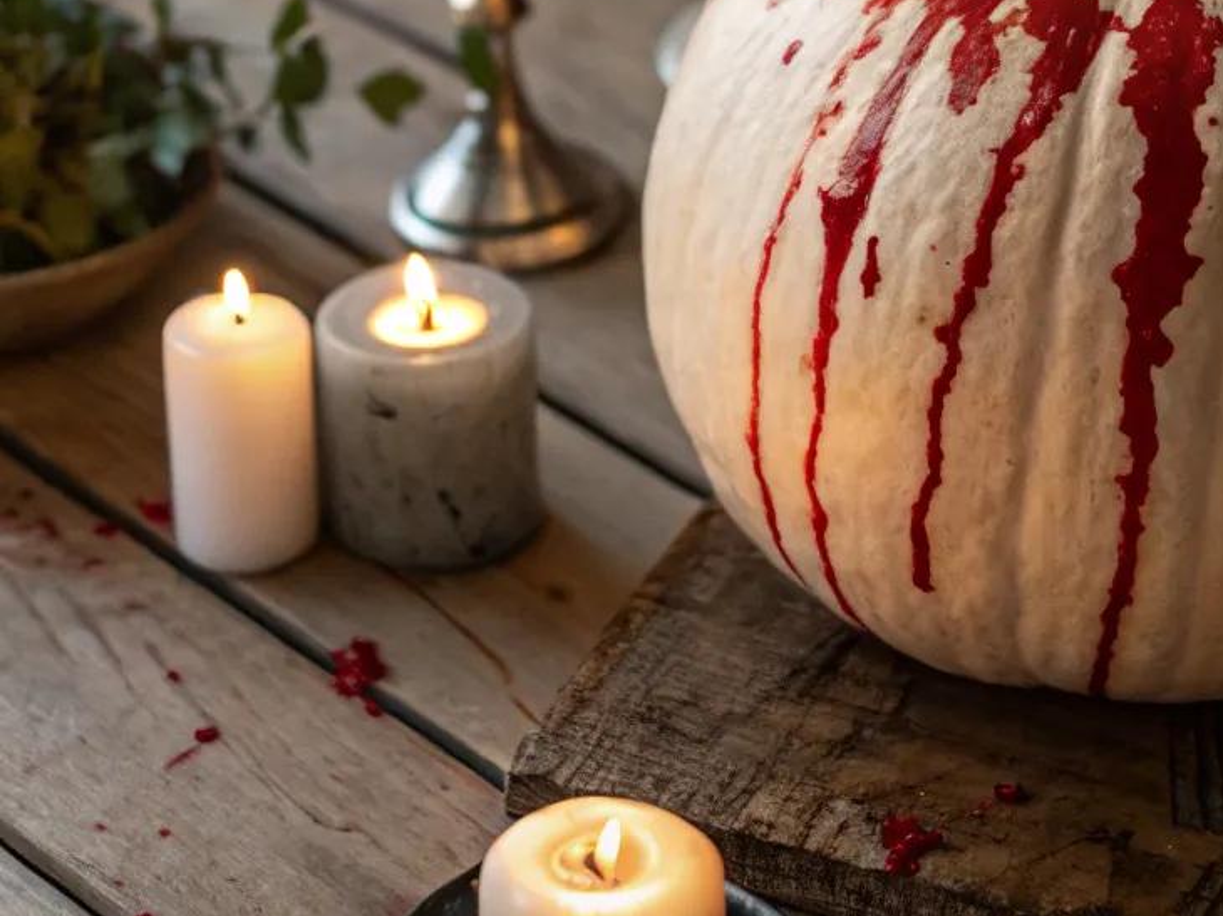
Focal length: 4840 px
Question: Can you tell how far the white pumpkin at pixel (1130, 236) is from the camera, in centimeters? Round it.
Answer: The depth is 114 cm.

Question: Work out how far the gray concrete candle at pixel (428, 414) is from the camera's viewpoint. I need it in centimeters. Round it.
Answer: Estimated at 127 cm.

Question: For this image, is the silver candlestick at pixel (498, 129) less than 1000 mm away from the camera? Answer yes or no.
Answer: No.

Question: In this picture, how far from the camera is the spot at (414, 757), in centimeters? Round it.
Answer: 122 cm, roughly.

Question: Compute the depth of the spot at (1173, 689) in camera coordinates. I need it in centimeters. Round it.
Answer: 119 cm from the camera.

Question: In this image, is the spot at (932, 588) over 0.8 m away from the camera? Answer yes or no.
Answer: Yes.

